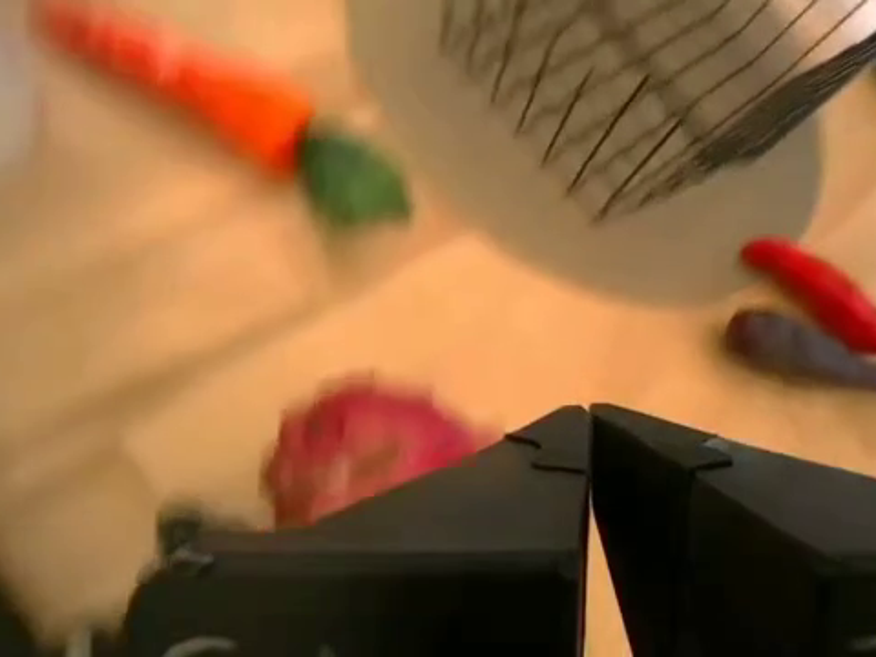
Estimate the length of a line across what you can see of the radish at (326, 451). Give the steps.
True size ≈ 6.8 cm
Edges: (263, 477), (437, 406)
Size in the image = √((437 − 263)² + (477 − 406)²) = 188 px
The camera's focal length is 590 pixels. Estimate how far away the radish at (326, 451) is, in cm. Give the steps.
Depth = focal length × true size ÷ size in the image = 590 × 6.8 ÷ 188 = 21.3 cm
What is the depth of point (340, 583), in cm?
3.5
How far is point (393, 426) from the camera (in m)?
0.217
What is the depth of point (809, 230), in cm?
44.8
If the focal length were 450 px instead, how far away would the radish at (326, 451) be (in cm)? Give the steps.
Depth = focal length × true size ÷ size in the image = 450 × 6.8 ÷ 188 = 16.3 cm
